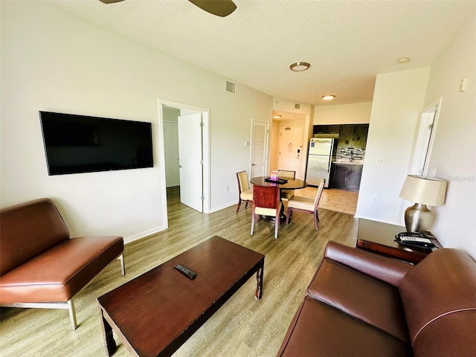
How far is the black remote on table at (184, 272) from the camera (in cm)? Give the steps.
Edge pixels: (175, 264), (195, 278)
True size ≈ 19.3 cm
Size in pixels = √((195 − 175)² + (278 − 264)²) = 24 px
Focal length ≈ 190 px
Depth = focal length × true size / size in pixels = 190 × 19.3 / 24 = 152.8 cm
